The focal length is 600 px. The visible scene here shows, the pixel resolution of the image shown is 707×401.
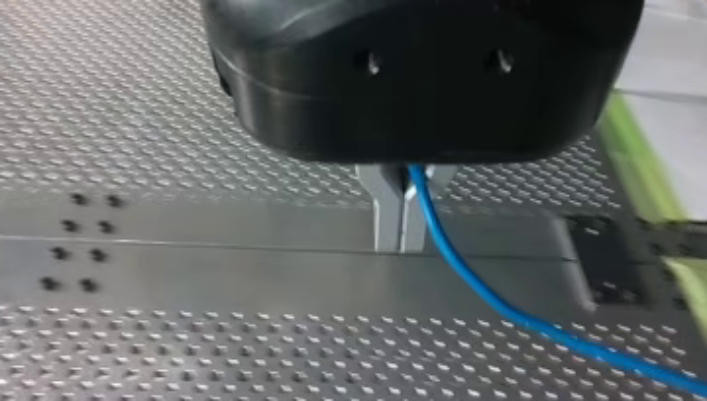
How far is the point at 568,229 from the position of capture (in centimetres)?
56.3

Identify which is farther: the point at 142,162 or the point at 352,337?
the point at 142,162

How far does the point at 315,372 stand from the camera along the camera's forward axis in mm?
445

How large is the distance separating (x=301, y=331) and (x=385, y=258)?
102 mm

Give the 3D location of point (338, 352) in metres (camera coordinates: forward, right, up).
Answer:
(0.457, -0.011, -0.117)

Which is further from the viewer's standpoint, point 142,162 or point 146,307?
point 142,162

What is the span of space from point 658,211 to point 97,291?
20.70 inches

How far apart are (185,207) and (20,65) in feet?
0.925

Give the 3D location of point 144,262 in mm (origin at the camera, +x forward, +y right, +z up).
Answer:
(497, -174, -51)

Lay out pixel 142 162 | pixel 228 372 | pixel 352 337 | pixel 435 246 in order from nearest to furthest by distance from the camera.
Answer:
pixel 228 372, pixel 352 337, pixel 435 246, pixel 142 162

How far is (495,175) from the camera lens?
1.995 feet

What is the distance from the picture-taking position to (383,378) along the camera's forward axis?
448 millimetres

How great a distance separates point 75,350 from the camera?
17.32 inches

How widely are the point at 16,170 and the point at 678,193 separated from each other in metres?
0.650

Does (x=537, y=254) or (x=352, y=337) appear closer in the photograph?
(x=352, y=337)

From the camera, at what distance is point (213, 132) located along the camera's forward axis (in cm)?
61.1

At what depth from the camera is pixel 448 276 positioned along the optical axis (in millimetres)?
518

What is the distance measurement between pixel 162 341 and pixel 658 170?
1.723 ft

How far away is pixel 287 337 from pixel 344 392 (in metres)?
0.062

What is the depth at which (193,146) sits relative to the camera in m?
0.596

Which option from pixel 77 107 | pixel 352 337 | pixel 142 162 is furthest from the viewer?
pixel 77 107

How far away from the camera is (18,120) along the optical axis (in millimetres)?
597

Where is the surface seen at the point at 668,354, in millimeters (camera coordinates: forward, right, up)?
(484, 256, -125)
